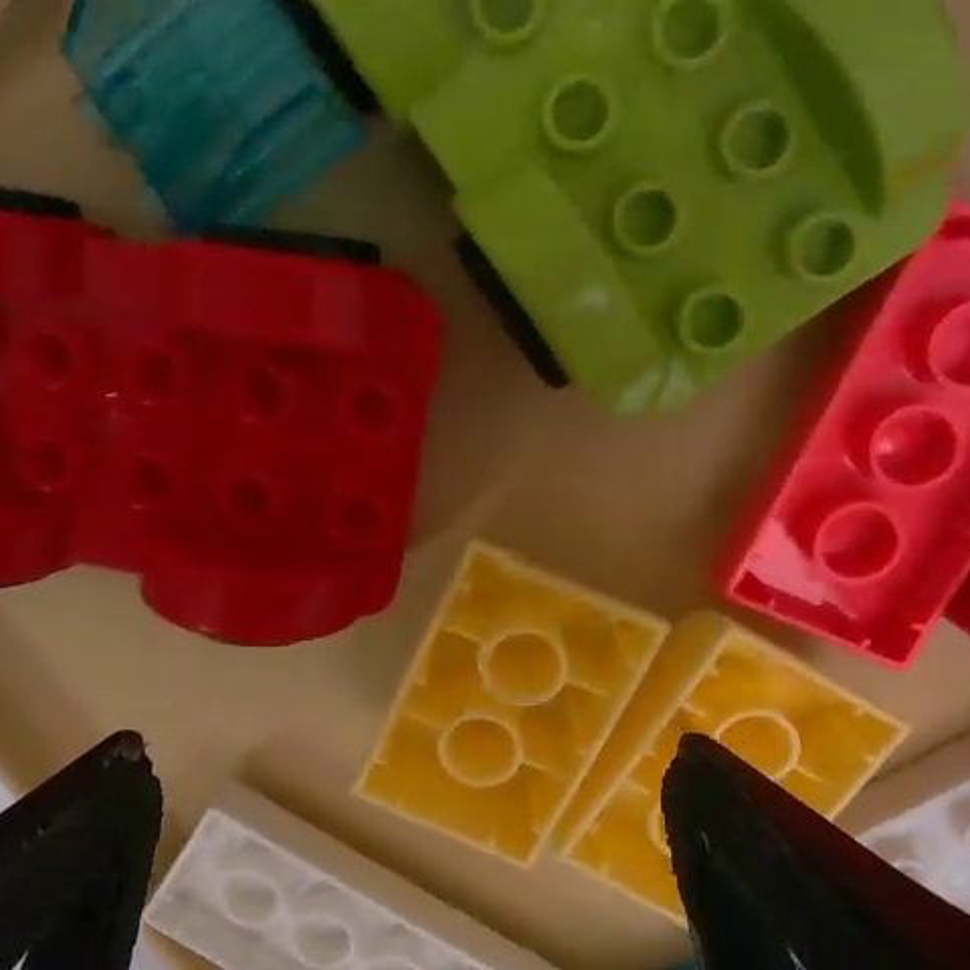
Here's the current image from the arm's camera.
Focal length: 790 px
Interpolating halfway from the white block at (261, 894) toward the yellow block at (528, 667), is the new point to the left or right of where you started?
right
If the left half of the photo were blacked out, could you still see the green block at (712, 166)?
yes
If the robot pushed the red block at (904, 469) sideways toward the yellow block at (528, 667), would it push to the left or right, as seen by the camera?
left
If the white block at (261, 894) slid sideways at a constant speed, which way, left or right, would get it out of the photo sooner?
left
Would it be correct to say the green block at (712, 166) sits farther from the lens than the white block at (261, 894)?
no
